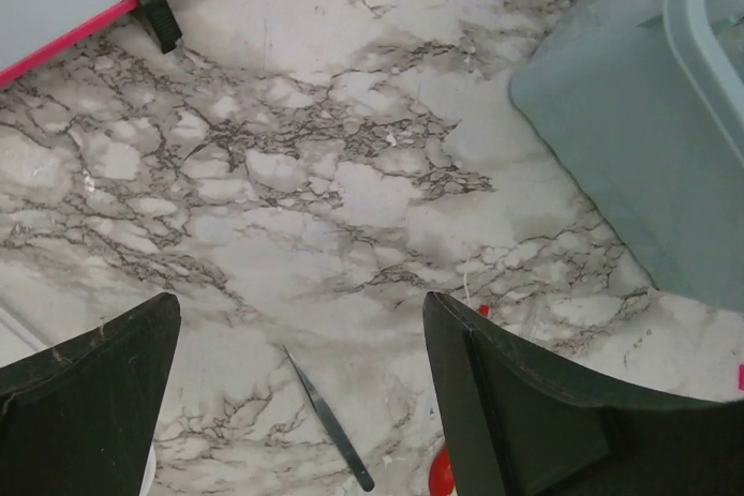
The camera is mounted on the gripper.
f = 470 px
sideways move to the teal bin @ <641, 89> (millimeters): right 180
camera range to the teal bin @ <641, 89> (millimeters): 249
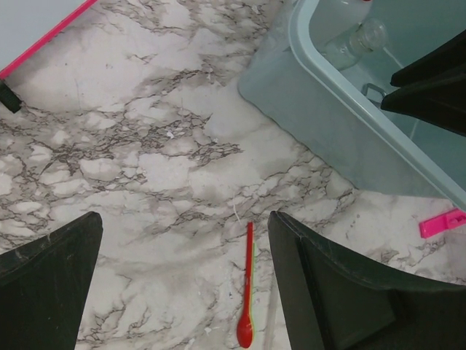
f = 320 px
sideways move to the teal bin @ <397, 154> (millimeters): right 198
camera range to the teal bin @ <397, 154> (millimeters): 304
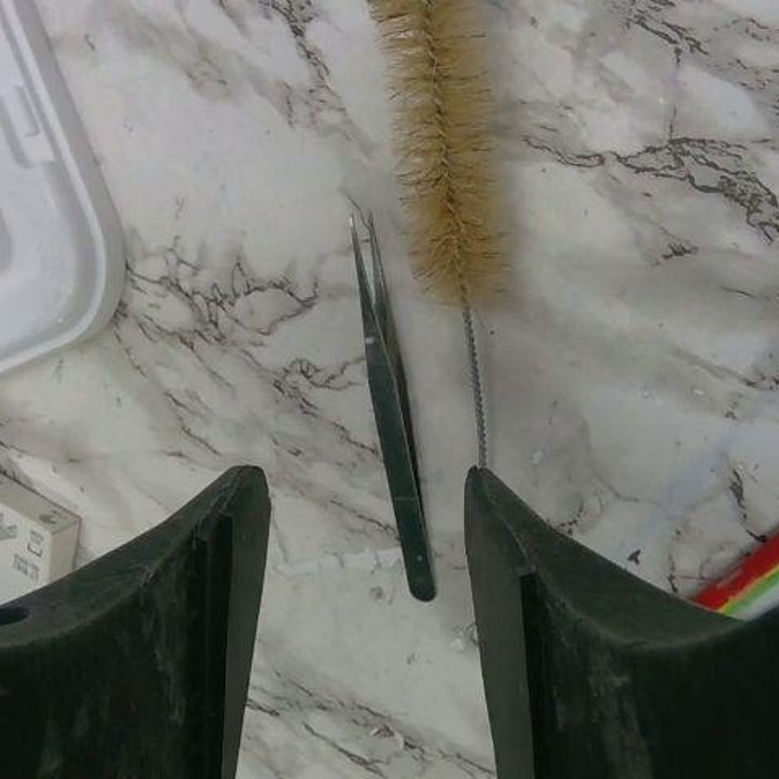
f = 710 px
sideways move to the brown-bristle brush @ <468, 215> (millimeters): right 27
camera range to the brown-bristle brush @ <468, 215> (millimeters): 193
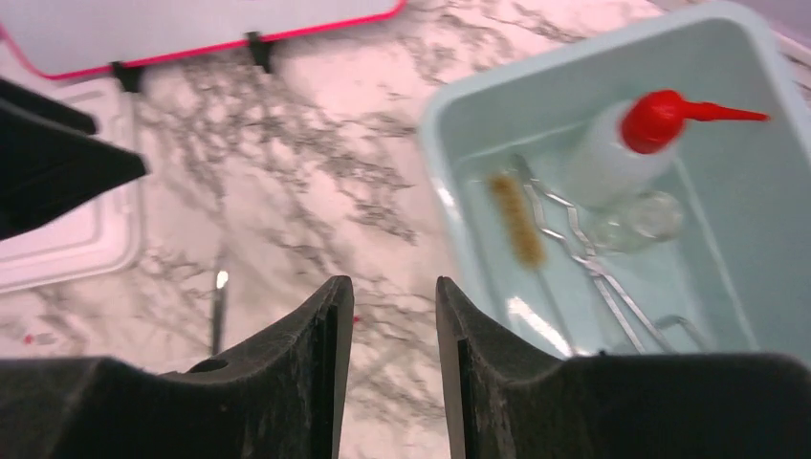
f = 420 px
sideways move to the teal bin @ <725, 277> (millimeters): right 250
camera range to the teal bin @ <725, 277> (millimeters): 317
